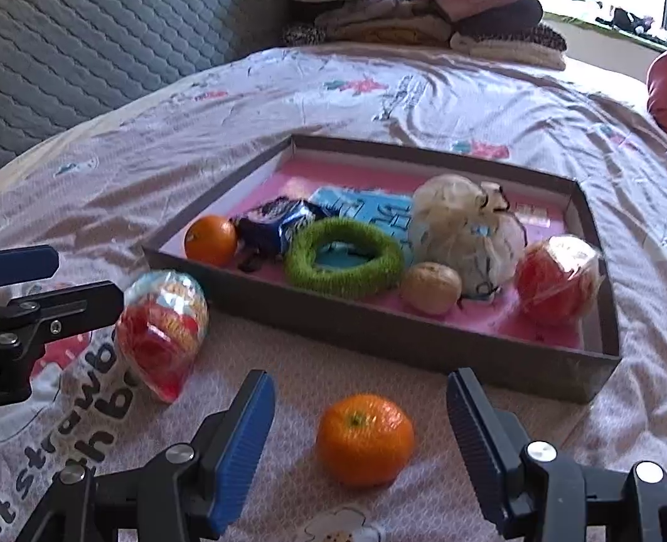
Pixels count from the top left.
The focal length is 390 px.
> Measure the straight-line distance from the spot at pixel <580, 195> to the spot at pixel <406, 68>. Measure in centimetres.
58 cm
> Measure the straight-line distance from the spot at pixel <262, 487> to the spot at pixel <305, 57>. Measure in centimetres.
95 cm
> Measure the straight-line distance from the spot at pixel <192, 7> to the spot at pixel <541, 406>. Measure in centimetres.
119 cm
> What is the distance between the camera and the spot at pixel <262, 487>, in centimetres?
15 cm
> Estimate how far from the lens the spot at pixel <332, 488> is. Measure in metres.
0.15 m
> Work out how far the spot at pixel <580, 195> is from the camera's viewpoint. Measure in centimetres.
29 cm
